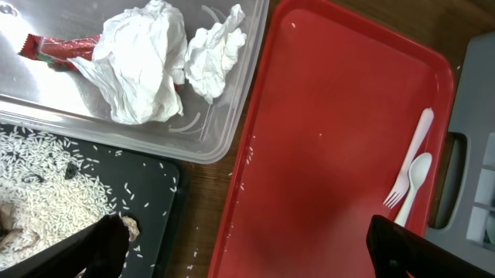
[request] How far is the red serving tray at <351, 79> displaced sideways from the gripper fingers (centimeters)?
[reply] Right: 14.0 centimeters
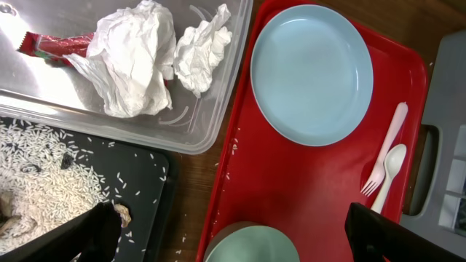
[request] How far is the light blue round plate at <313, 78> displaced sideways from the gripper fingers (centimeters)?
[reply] Right: 11.1 centimeters
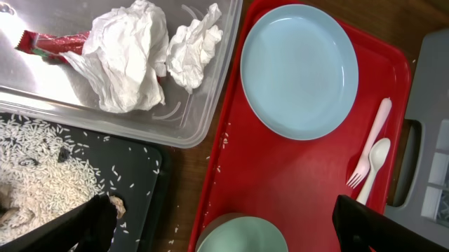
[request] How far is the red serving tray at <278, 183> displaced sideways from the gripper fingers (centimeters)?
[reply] Right: 7.6 centimeters
